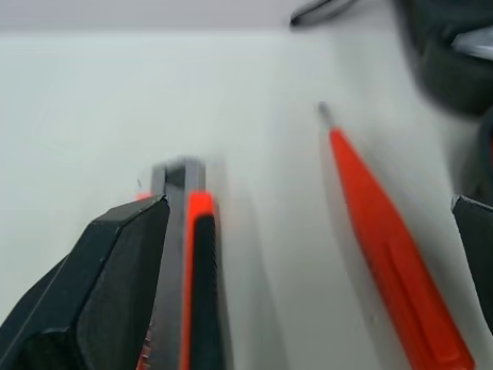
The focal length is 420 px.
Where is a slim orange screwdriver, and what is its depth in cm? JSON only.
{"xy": [439, 356], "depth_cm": 12.1}
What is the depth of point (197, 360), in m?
0.123
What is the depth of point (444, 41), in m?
0.188
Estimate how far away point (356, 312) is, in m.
0.135
